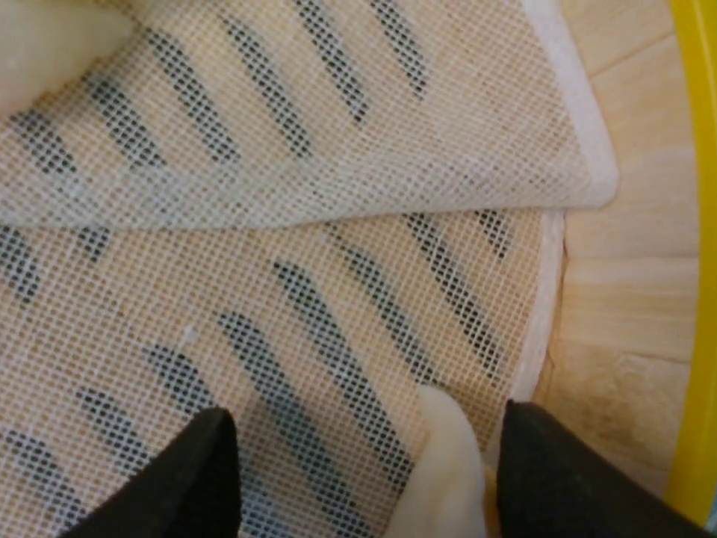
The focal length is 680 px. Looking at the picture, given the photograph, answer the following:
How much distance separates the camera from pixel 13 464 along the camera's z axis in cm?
12.0

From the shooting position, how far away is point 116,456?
0.406ft

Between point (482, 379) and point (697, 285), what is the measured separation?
45mm

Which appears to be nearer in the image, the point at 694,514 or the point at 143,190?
the point at 694,514

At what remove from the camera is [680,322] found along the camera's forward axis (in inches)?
4.40

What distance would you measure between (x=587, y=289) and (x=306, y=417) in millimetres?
60

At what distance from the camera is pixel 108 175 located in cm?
12.5

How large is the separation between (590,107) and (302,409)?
0.264 feet

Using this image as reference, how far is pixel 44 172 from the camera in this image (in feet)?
0.401

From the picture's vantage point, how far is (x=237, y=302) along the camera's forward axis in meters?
0.130

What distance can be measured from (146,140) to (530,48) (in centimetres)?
7.8

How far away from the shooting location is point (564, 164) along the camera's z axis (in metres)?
0.134

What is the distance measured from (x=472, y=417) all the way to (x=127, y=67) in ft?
0.311

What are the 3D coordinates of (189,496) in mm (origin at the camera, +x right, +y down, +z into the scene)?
(-22, 29, 86)

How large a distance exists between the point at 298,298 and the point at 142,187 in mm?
36

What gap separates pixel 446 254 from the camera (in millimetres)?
138

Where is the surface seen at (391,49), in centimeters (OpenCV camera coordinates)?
(0.7, -4.5, 13.9)

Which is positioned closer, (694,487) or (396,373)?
(694,487)

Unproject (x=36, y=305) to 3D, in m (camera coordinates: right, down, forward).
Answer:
(-0.058, 0.007, 0.122)

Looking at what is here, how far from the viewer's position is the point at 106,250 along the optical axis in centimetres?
12.5

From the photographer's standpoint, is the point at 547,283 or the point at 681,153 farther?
the point at 547,283
